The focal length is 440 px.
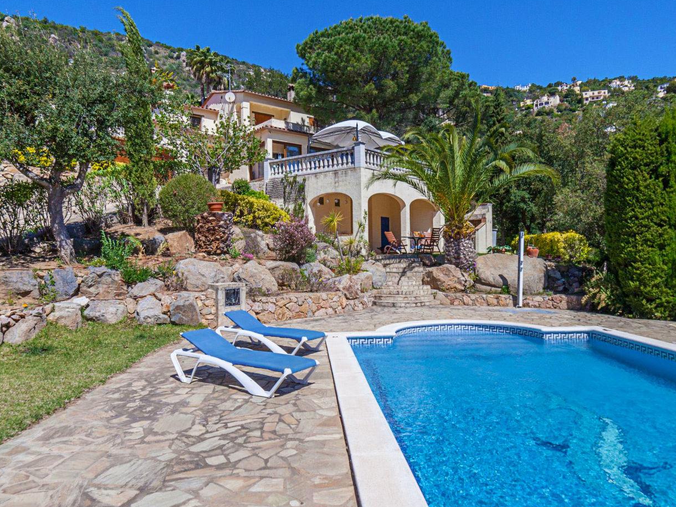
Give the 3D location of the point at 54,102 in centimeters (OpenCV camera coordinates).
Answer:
(-615, -328, 931)

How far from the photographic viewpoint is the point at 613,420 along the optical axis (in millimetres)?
5624

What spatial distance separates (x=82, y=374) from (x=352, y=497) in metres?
4.72

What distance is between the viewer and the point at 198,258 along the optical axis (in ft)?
39.2

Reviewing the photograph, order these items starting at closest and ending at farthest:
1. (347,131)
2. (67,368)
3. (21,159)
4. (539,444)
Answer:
(539,444)
(67,368)
(21,159)
(347,131)

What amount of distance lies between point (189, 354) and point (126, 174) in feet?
30.7

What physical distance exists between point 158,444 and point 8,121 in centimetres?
835

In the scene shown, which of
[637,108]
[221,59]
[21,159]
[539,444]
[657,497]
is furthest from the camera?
[221,59]

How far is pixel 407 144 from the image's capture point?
18745 mm

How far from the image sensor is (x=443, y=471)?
14.2 ft

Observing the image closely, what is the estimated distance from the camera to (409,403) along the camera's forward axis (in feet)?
20.2

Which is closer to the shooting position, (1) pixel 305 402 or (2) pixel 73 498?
(2) pixel 73 498

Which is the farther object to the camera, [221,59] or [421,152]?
[221,59]

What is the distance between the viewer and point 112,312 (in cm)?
923

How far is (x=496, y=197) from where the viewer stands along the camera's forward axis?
81.3 feet

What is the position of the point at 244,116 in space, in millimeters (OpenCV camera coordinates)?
(-6298, -9290, 29074)

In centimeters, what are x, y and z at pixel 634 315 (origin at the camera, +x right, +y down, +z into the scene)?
(741, 151, 1111)

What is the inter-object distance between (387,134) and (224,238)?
12349mm

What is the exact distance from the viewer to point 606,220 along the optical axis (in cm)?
1127

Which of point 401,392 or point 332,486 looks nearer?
point 332,486

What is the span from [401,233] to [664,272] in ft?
38.9

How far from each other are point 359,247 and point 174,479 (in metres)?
13.6

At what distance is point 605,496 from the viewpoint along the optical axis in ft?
13.0
